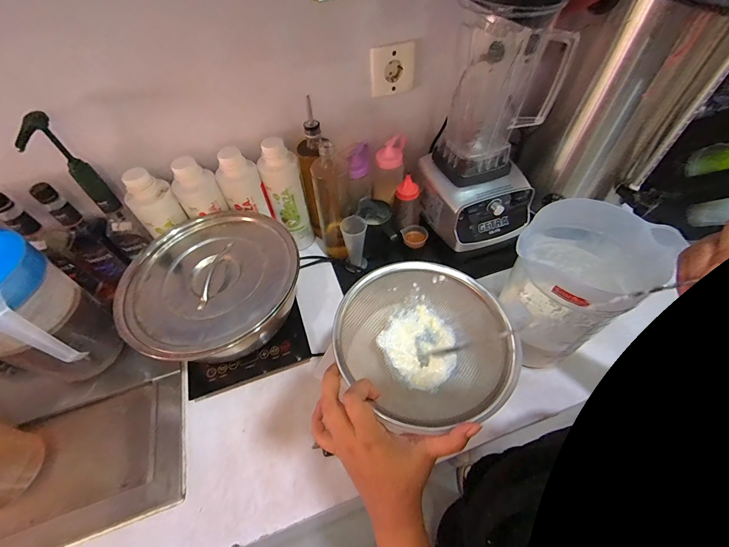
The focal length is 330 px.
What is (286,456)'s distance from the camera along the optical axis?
1.729 ft

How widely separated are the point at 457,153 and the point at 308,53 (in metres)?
0.319

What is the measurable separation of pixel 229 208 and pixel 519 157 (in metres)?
0.616

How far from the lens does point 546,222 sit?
51.1 cm

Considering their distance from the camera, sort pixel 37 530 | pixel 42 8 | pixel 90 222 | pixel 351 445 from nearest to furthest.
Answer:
1. pixel 351 445
2. pixel 42 8
3. pixel 37 530
4. pixel 90 222

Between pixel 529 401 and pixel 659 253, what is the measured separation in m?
0.300

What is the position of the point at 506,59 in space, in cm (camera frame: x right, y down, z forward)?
(28.4, -42.7, 65.5)

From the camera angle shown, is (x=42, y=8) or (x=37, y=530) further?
(x=37, y=530)

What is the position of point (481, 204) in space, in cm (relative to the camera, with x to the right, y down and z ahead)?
(22.4, -13.2, 62.7)

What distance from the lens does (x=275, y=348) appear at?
58.6 centimetres

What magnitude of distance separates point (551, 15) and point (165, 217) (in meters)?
0.687

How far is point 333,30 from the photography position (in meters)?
0.546

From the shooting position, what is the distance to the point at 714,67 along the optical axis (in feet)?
1.567

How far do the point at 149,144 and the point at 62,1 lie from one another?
7.95 inches

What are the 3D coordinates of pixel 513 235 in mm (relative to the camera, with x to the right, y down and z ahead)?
(311, -79, 683)

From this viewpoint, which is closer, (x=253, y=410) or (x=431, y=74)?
(x=253, y=410)

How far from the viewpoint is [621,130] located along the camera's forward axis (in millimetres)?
599

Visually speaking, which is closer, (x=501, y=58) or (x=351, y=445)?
(x=351, y=445)

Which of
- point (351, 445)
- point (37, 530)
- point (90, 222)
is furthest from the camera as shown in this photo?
point (90, 222)

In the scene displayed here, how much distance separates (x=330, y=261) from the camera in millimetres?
774

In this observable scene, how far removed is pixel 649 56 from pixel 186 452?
952 millimetres

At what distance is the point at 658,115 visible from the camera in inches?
21.88

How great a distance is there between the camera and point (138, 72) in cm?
52.6
